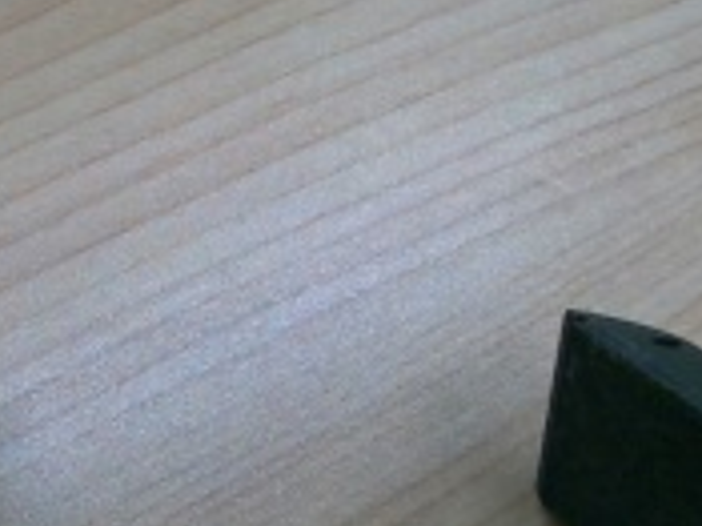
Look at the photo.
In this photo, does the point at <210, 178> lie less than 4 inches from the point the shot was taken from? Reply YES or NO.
NO
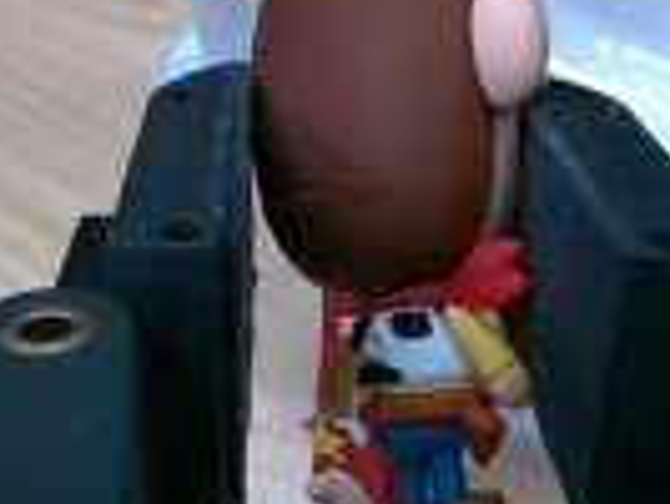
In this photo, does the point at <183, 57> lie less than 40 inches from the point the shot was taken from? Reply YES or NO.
YES
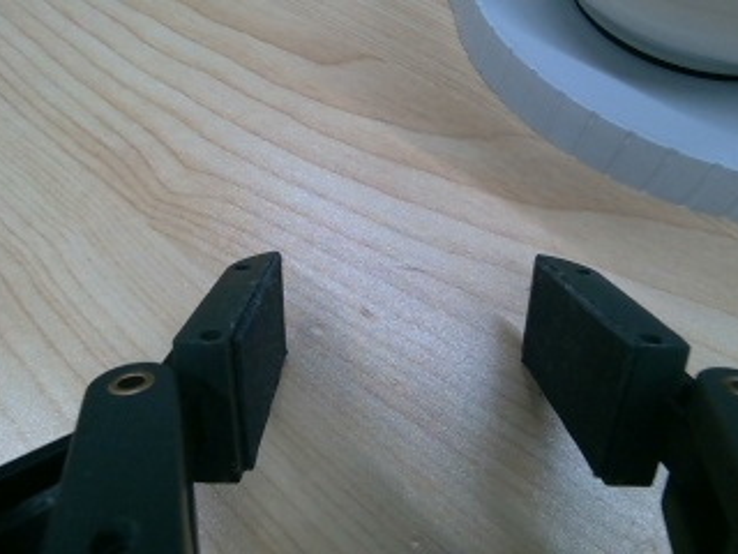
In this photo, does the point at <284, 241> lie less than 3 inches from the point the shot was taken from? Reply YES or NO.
NO
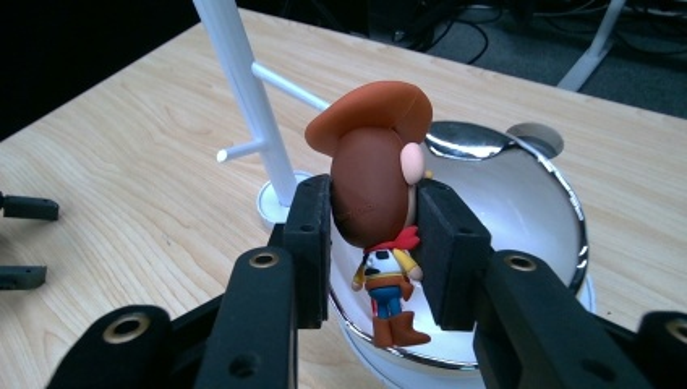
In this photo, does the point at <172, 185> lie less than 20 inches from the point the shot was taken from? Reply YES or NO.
YES
